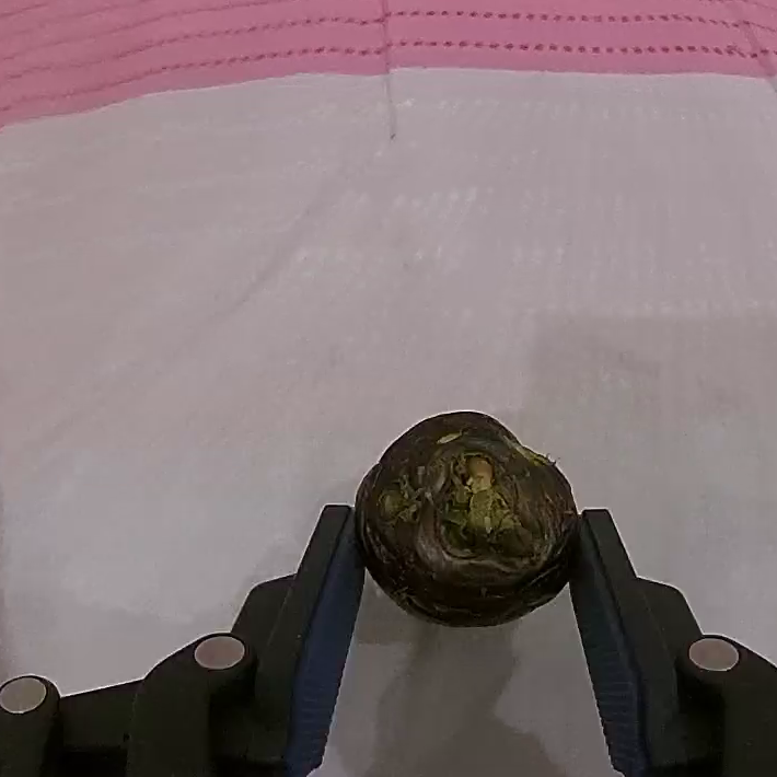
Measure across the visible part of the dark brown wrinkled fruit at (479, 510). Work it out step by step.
Physical span: about 3.5 cm
Edge pixels: (405, 608), (528, 447)
Span in pixels = sqrt((528 - 405)^2 + (608 - 447)^2) = 203 px
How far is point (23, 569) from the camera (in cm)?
13.8
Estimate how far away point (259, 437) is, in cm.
15.8
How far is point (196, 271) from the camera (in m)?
0.178
